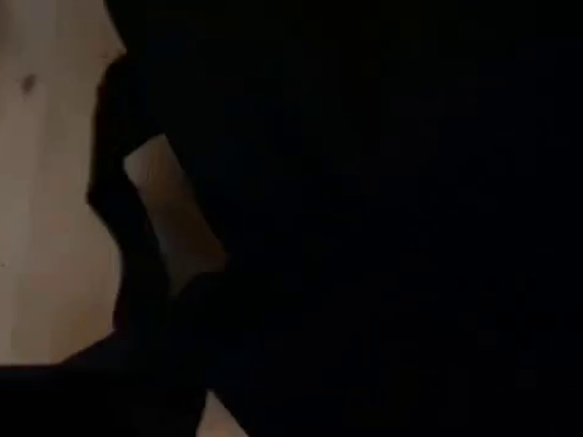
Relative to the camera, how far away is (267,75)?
142mm

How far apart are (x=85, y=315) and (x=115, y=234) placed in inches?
1.39

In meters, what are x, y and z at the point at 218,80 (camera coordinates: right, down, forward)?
(-0.028, -0.051, 0.144)

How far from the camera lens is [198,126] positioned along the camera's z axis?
144 millimetres

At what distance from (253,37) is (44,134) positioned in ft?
0.327

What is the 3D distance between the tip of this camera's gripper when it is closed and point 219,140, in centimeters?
6.5

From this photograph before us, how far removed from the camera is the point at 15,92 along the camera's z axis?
16.2 cm

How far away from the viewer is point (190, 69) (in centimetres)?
14.6

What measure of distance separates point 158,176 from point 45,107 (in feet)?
0.195

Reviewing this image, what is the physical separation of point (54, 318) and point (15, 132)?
8.1 centimetres

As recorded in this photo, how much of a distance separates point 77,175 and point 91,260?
3.8 centimetres

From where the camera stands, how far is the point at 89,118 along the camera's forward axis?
17.0 centimetres

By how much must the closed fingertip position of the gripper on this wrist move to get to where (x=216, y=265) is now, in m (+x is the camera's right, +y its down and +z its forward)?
(-0.034, 0.000, 0.049)

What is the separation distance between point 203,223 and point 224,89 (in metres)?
0.054

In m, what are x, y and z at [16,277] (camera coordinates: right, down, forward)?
(-0.113, 0.024, 0.152)

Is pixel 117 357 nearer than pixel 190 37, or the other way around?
pixel 117 357

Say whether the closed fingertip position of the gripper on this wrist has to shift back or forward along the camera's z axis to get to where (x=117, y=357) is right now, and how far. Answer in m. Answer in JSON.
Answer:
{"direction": "back", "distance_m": 0.051}

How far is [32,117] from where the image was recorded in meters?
0.163

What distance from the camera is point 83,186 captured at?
0.542 ft

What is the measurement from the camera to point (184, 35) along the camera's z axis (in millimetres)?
147

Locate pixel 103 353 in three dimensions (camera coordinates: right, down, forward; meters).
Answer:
(-0.030, 0.022, 0.061)

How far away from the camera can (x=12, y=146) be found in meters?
0.159

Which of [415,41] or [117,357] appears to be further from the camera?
[415,41]

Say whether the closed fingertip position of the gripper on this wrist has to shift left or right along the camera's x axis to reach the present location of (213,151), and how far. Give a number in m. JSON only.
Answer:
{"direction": "left", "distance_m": 0.033}

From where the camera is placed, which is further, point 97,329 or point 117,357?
point 97,329
